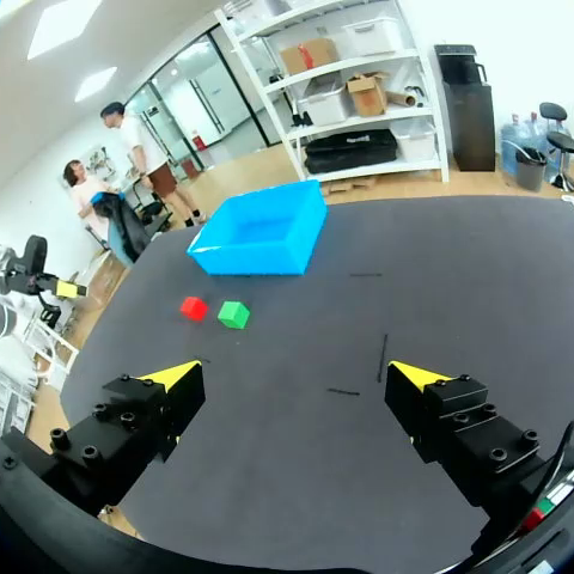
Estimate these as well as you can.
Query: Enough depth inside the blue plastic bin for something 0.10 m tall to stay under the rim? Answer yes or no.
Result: no
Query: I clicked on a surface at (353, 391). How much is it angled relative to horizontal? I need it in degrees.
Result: 0 degrees
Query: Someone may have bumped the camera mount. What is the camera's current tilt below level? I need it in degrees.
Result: 43 degrees
